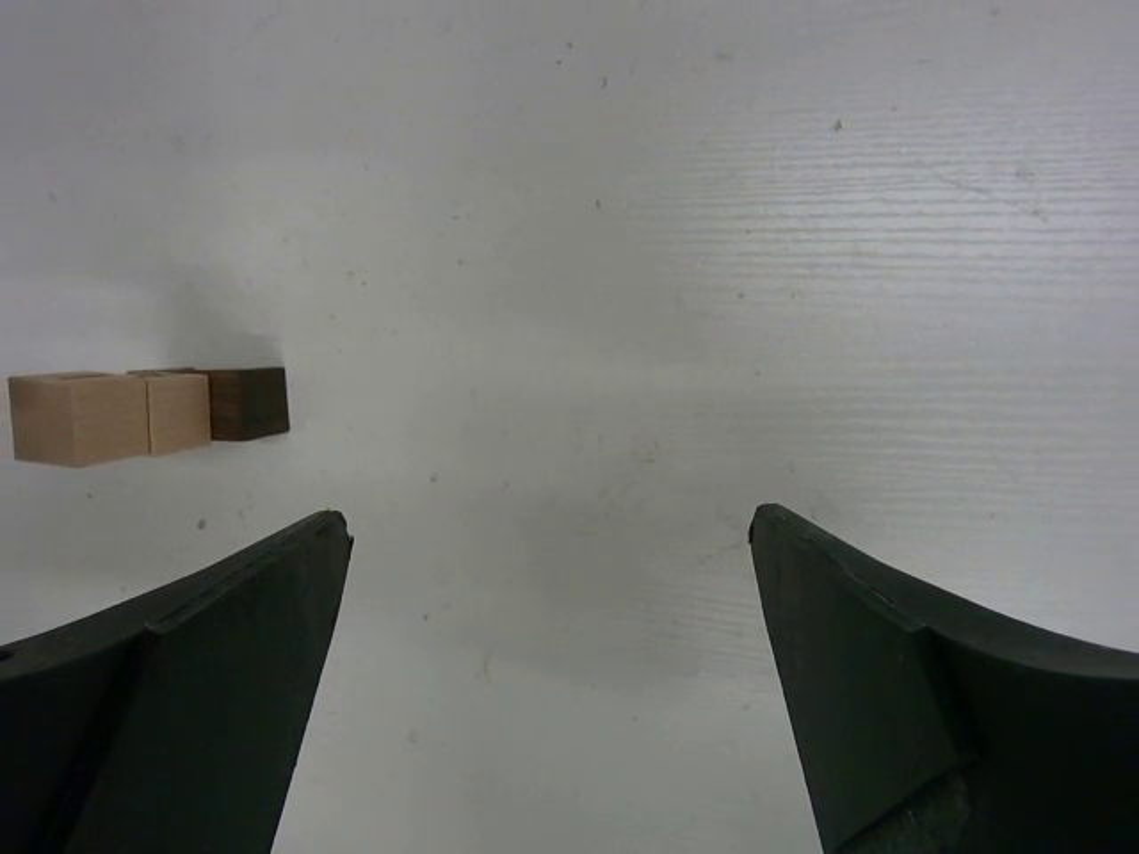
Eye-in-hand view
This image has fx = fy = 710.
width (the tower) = 3.1cm
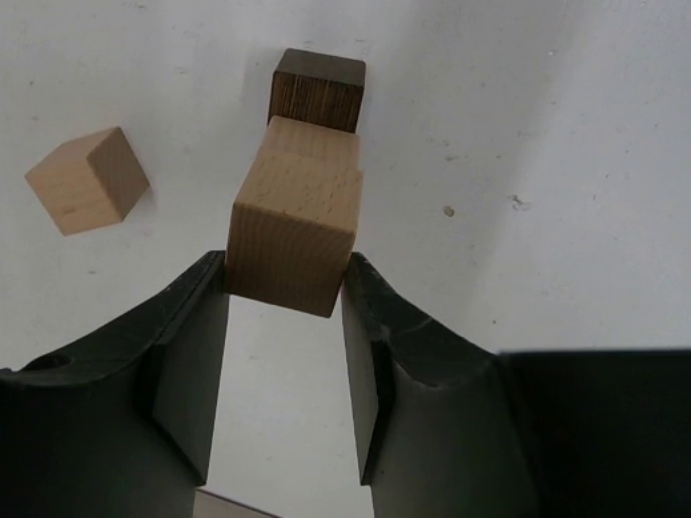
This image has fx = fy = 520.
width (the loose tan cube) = 4.0cm
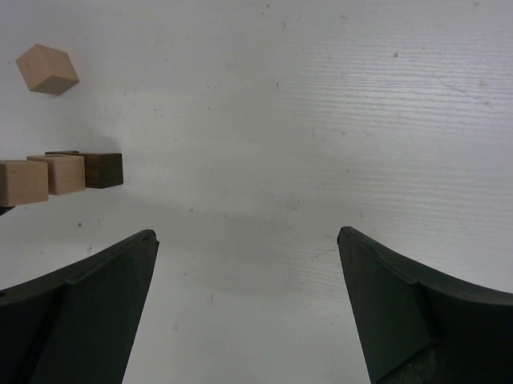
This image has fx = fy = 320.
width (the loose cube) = 4.3cm
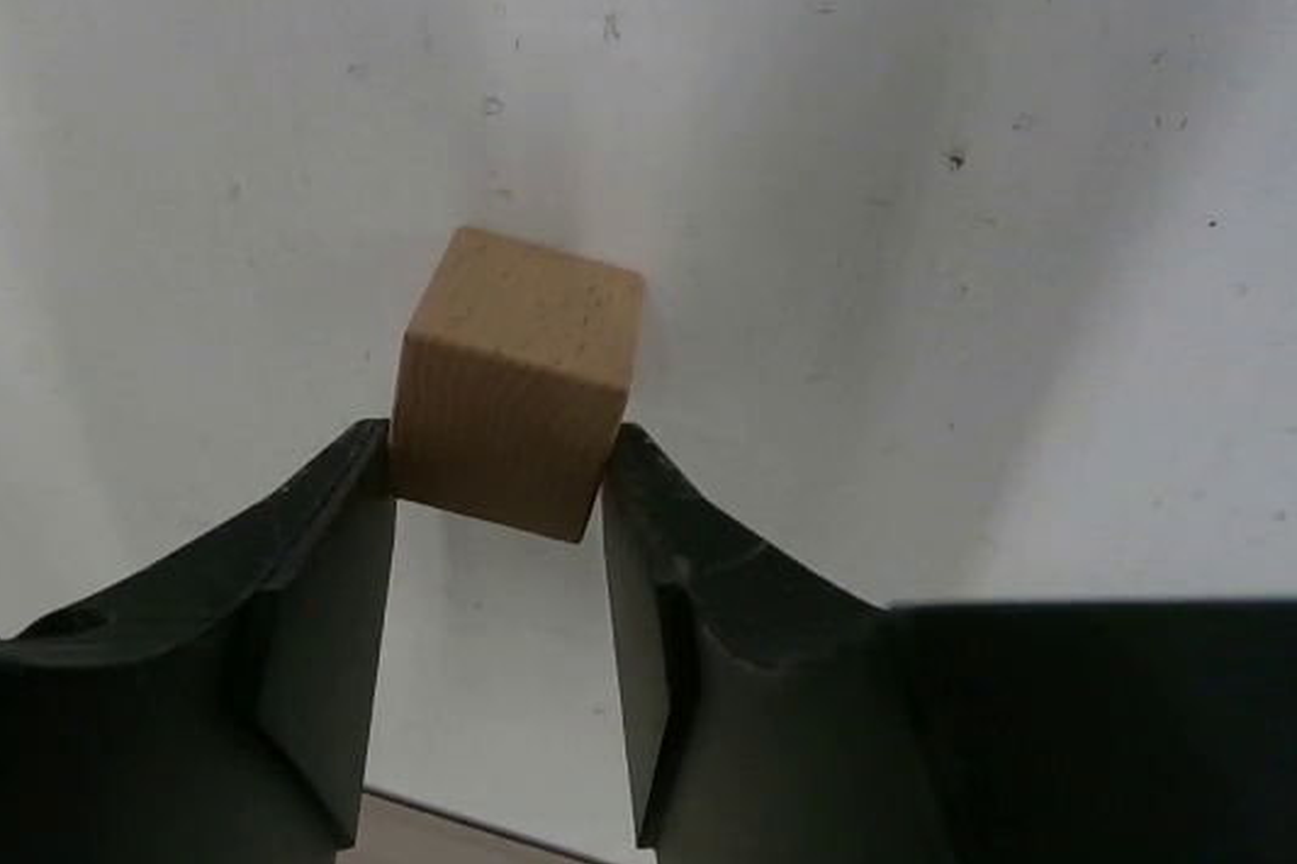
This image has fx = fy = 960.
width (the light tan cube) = 2.9cm
